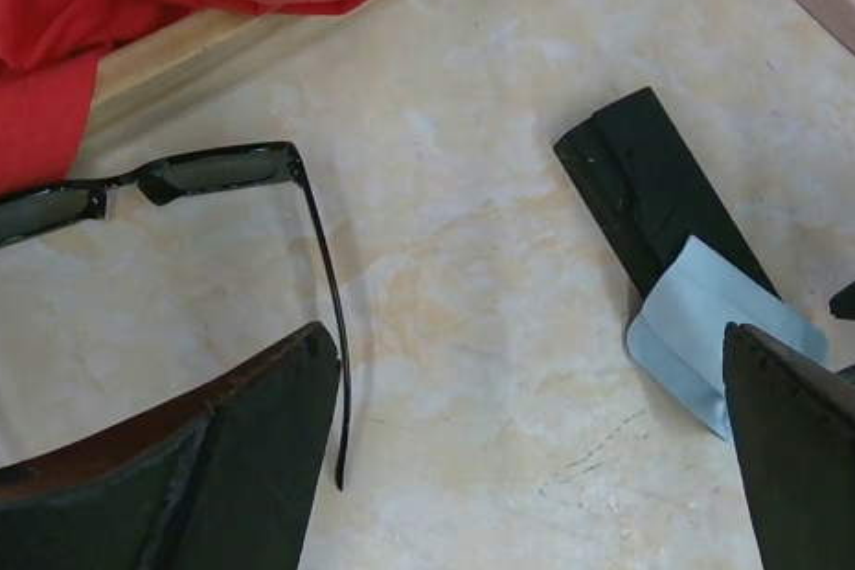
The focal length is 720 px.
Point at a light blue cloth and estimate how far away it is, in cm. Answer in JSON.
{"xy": [703, 295], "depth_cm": 34.1}
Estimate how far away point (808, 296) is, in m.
0.409
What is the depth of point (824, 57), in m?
0.445
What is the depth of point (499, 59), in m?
0.382
